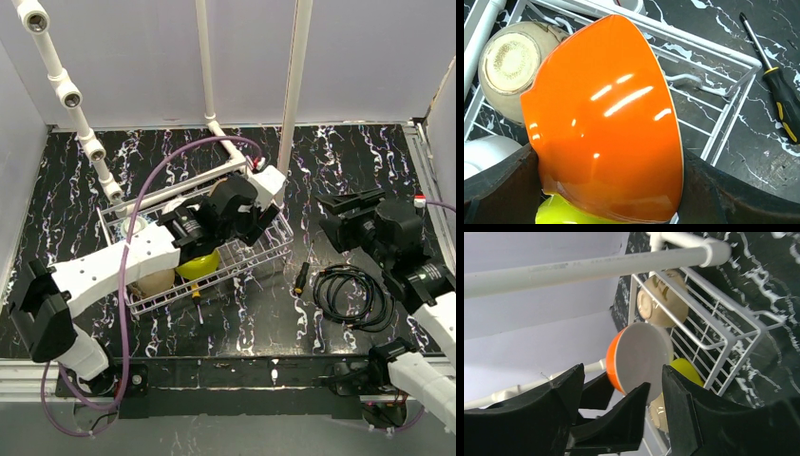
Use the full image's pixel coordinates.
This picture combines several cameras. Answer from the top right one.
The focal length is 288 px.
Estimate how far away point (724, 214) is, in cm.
7.8
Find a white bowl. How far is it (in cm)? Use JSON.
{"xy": [476, 157], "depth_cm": 28.3}
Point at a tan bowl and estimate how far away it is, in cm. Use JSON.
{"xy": [513, 63], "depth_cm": 26.3}
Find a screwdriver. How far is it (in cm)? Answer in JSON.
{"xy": [787, 104], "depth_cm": 28.6}
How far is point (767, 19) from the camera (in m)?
0.317
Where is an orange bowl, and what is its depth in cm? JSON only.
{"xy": [609, 117], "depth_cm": 11.0}
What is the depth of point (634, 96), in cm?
11.0
